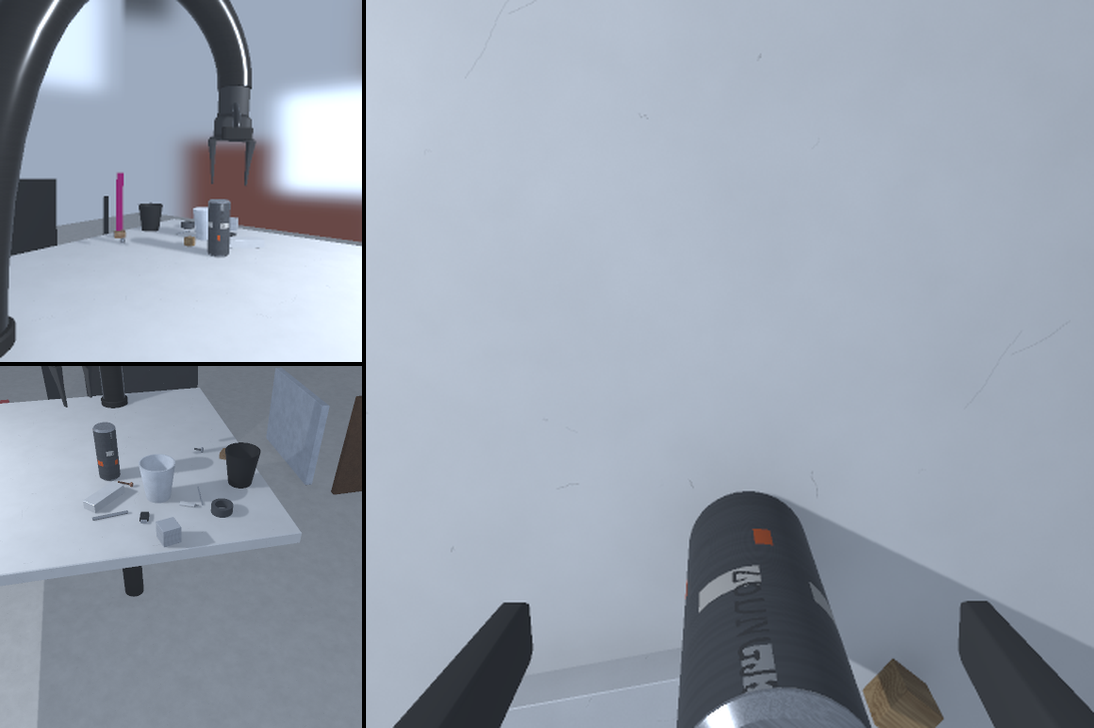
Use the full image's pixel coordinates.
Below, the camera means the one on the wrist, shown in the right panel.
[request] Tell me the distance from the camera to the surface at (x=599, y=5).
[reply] The surface at (x=599, y=5) is at a depth of 9.4 in.
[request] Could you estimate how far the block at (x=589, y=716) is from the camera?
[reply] The distance from the camera to the block at (x=589, y=716) comes out to 10.7 in.
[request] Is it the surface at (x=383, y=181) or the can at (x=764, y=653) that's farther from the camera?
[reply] Looking at the surface at (x=383, y=181) and the can at (x=764, y=653), the one further back is the surface at (x=383, y=181).
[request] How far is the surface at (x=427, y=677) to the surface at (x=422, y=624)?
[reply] Measured point to point, the surface at (x=427, y=677) and the surface at (x=422, y=624) are 1.1 in apart.
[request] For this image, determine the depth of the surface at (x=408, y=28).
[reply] The distance from the camera to the surface at (x=408, y=28) is 9.4 in.
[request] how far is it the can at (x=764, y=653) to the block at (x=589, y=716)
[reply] From the can at (x=764, y=653) to the block at (x=589, y=716) it is 5.9 in.
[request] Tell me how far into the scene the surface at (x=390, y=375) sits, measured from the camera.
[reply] The camera is separated from the surface at (x=390, y=375) by 10.4 in.
